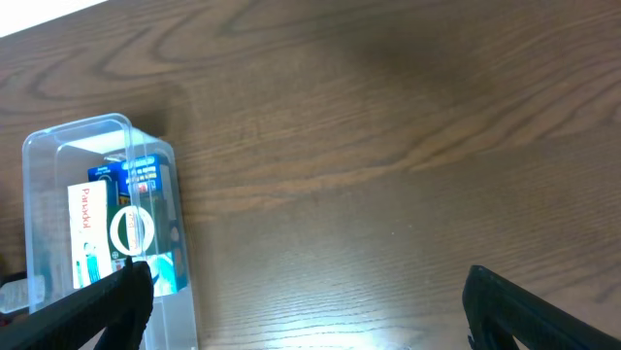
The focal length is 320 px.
Operator: Current distance from fingertips to the container @ 68,149?
A. 1513 millimeters B. 411 millimeters C. 214 millimeters D. 788 millimeters
Robot: B
